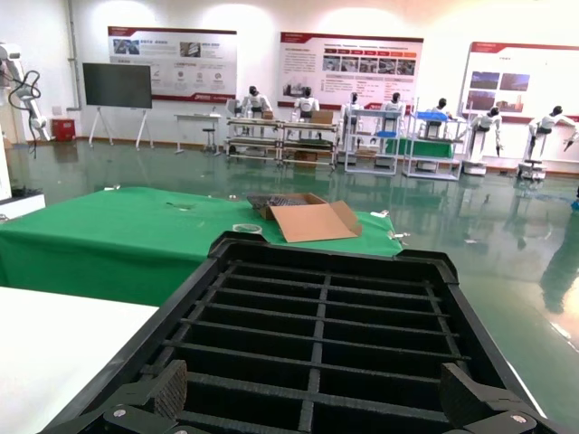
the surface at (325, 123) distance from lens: 659cm.
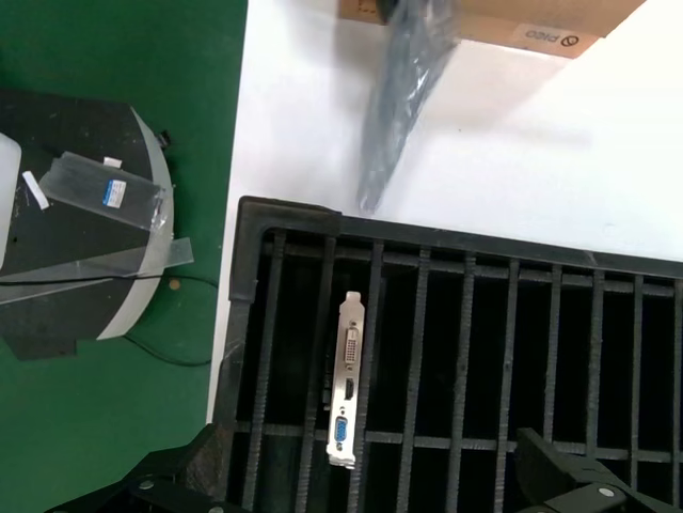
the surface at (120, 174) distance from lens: 86cm.
